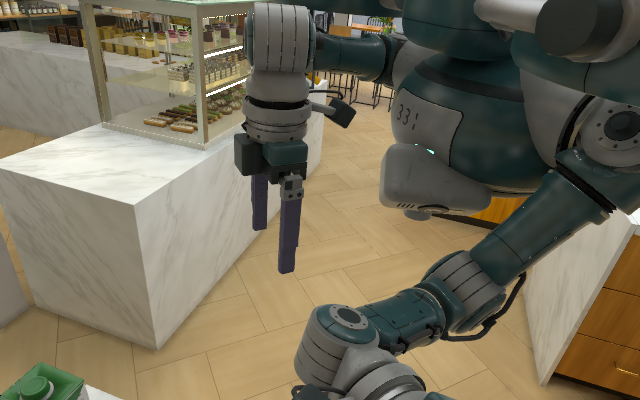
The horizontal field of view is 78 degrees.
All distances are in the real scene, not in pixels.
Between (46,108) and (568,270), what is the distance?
4209 mm

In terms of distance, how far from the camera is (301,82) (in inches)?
14.72

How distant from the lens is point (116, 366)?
1736mm

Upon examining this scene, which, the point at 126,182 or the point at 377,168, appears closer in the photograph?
the point at 126,182

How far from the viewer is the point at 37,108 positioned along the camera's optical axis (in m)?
3.654

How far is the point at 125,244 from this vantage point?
5.091 ft

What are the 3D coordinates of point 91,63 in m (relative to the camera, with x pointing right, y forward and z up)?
(-1.081, 1.883, 0.646)

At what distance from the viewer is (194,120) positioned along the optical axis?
207.2cm

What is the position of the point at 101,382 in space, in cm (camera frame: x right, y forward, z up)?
(-91.4, 166.5, -76.4)

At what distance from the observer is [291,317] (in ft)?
6.798

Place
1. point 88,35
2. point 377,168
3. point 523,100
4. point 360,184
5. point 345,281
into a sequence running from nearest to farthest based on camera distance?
point 523,100
point 88,35
point 345,281
point 360,184
point 377,168

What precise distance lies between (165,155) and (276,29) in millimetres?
1629

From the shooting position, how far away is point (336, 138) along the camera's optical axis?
4.419 m

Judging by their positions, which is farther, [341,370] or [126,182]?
[126,182]

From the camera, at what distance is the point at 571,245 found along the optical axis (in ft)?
6.128

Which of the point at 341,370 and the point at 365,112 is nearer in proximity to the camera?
the point at 341,370

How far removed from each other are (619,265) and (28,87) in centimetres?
445.9

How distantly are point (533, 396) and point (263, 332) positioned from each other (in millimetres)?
1274

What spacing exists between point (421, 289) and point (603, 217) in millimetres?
201

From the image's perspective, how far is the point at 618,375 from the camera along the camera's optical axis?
1.693 m

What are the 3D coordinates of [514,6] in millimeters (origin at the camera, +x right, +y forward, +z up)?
(114, 234, 114)

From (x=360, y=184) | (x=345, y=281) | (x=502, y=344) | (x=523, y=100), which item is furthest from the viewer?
(x=360, y=184)

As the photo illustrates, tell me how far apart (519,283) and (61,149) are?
6.387ft
